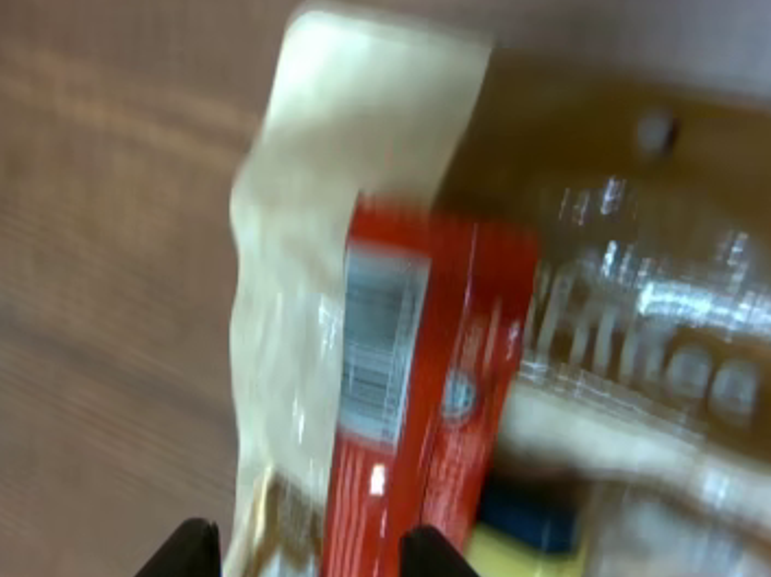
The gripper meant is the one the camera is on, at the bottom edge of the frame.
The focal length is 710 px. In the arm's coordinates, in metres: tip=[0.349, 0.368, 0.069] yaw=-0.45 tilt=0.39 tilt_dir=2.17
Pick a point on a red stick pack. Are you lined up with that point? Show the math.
Red stick pack: pixel (442, 269)
Where the gripper would land: (382, 448)
Offset right in the image ~ 0.009 m
Offset up in the image ~ 0.033 m
Image right, in the arm's axes = (cos(yaw), sin(yaw)) = (cos(-0.45), sin(-0.45)) = (0.900, -0.435)
Image up, in the arm's axes = (-sin(yaw), cos(yaw)) = (0.435, 0.900)
Move = offset right * image right + offset up * image up = 0.009 * (0.900, -0.435) + 0.033 * (0.435, 0.900) = (0.022, 0.026) m
New position = tip + move = (0.349, 0.368) + (0.022, 0.026) = (0.371, 0.394) m
Length of the move = sqrt(0.022**2 + 0.026**2) = 0.034 m
Lined up (within 0.02 m)? 0.034 >= 0.02, so no
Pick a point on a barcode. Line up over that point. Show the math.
Barcode: pixel (383, 300)
Where the gripper would land: (382, 448)
Offset right in the image ~ -0.001 m
Offset up in the image ~ 0.027 m
Image right, in the arm's axes = (cos(yaw), sin(yaw)) = (cos(-0.45), sin(-0.45)) = (0.900, -0.435)
Image up, in the arm's axes = (-sin(yaw), cos(yaw)) = (0.435, 0.900)
Move = offset right * image right + offset up * image up = -0.001 * (0.900, -0.435) + 0.027 * (0.435, 0.900) = (0.011, 0.025) m
New position = tip + move = (0.349, 0.368) + (0.011, 0.025) = (0.360, 0.393) m
Length of the move = sqrt(0.011**2 + 0.025**2) = 0.027 m
Lined up before the move (within 0.02 m)? 0.027 >= 0.02, so no
